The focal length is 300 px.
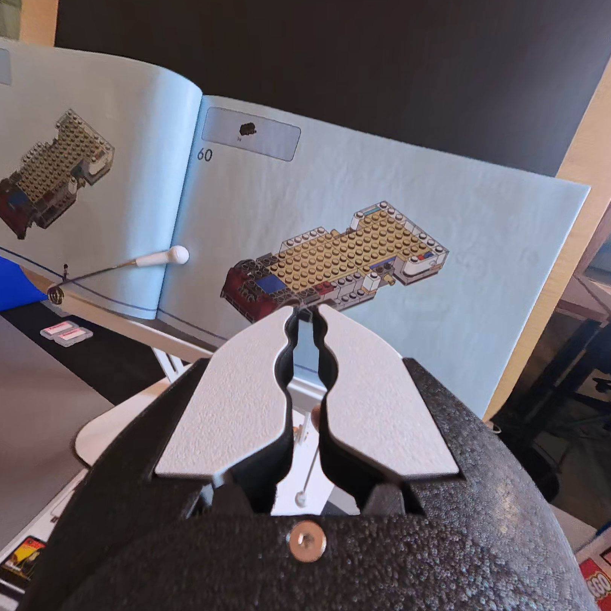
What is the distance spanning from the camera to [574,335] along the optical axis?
1.426 meters

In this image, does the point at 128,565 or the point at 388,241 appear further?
the point at 388,241

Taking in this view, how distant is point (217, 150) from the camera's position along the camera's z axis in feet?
0.551

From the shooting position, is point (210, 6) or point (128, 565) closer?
point (128, 565)

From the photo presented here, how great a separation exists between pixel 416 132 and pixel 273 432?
0.484ft

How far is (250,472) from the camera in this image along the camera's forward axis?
6.4 cm

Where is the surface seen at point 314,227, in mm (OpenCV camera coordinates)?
(4, -39, 158)

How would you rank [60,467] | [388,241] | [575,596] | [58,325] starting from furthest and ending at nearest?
[58,325]
[60,467]
[388,241]
[575,596]

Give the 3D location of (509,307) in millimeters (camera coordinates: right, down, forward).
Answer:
(96, 2, 142)

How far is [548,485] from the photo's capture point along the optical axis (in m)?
1.176

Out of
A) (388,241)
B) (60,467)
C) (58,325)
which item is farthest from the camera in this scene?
(58,325)

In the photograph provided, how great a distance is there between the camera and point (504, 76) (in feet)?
0.459

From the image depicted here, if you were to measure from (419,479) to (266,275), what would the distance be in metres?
0.123

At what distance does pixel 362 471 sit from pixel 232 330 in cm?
11.8

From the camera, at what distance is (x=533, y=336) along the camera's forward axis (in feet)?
0.480

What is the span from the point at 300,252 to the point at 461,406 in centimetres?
10.7

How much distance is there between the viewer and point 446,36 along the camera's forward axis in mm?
144

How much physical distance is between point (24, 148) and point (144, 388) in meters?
0.241

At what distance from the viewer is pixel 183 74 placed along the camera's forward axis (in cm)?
17.4

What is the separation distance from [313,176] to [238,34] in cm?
8.2

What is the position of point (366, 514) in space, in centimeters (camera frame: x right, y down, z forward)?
(1.1, 3.7, 5.0)

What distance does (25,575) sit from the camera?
18.3 cm
